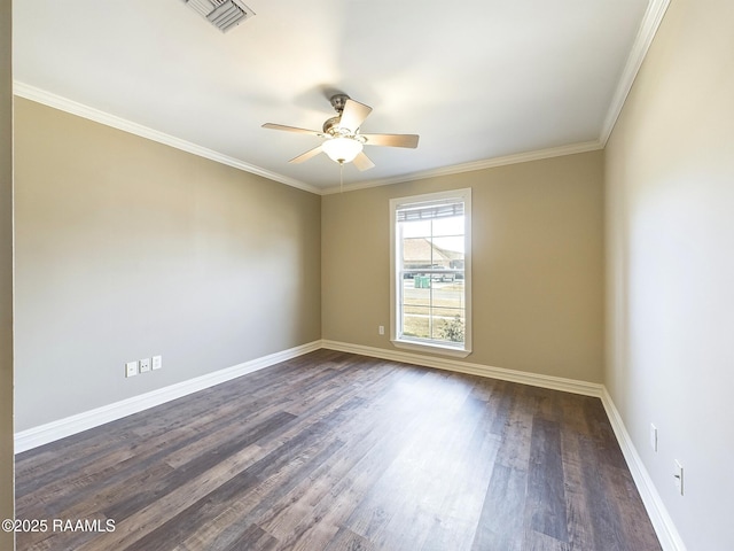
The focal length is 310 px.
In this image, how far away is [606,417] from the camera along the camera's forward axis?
2.61m

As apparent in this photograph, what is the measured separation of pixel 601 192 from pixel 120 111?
4.41 metres

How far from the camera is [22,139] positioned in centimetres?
217

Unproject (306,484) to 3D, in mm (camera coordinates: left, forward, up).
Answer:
(357, 1817, -1242)

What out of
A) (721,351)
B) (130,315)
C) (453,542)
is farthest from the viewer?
(130,315)

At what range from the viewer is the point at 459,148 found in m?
3.25

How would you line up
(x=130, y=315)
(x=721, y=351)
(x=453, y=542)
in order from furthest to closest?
(x=130, y=315)
(x=453, y=542)
(x=721, y=351)

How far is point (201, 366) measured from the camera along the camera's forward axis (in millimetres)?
3260

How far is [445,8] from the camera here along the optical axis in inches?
60.5

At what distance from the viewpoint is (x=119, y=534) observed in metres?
1.48

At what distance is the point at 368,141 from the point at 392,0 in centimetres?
91

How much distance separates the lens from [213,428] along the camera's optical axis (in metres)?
2.45

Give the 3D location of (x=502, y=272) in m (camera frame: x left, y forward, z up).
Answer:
(-1.57, 3.54, 0.03)

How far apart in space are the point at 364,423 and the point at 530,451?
123cm

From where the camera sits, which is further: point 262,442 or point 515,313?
point 515,313

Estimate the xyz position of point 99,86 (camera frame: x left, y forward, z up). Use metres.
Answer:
(1.90, 2.17, 1.34)

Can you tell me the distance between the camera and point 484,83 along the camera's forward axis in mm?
2125

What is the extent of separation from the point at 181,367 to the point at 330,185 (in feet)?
9.94

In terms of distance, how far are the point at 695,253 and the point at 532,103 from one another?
171cm

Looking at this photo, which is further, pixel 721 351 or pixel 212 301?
pixel 212 301

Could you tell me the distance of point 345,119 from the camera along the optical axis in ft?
6.84

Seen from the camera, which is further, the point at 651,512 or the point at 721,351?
the point at 651,512

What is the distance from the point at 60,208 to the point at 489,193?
4.02 m
